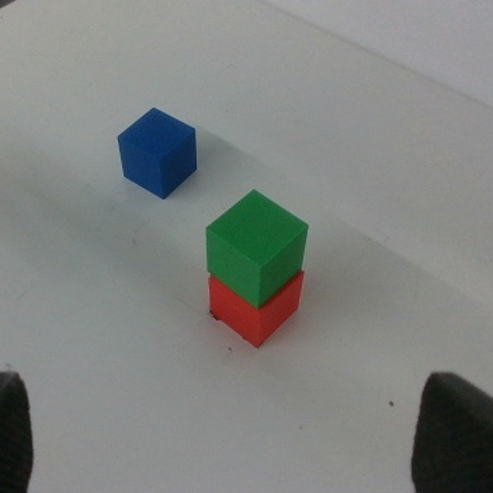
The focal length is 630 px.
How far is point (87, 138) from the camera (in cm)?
63.5
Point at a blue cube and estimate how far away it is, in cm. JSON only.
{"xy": [158, 152], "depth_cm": 54.7}
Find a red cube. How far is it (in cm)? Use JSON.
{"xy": [254, 322], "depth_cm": 46.1}
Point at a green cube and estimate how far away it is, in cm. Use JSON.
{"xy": [259, 233], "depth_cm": 42.1}
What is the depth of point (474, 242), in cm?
54.9
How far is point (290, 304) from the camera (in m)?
0.48
